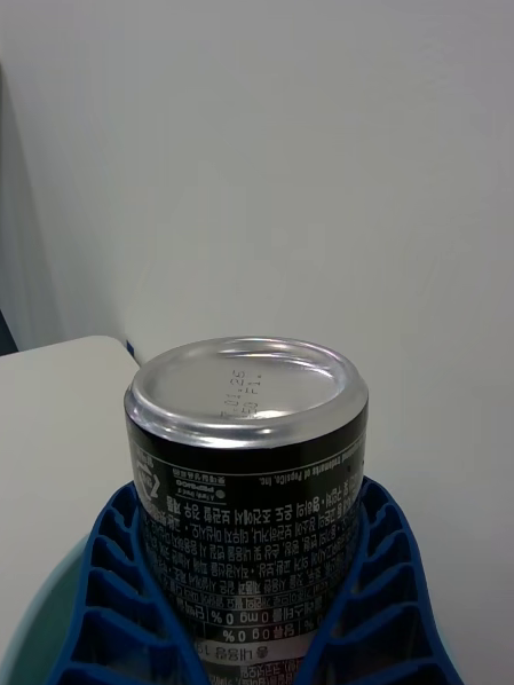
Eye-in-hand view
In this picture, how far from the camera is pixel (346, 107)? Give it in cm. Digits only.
28.5
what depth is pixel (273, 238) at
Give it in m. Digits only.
0.371
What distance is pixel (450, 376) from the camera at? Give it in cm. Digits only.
27.3
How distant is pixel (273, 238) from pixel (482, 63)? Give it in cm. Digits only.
18.9
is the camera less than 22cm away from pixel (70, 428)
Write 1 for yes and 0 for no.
0
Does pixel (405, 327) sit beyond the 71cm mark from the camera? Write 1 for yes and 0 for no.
0
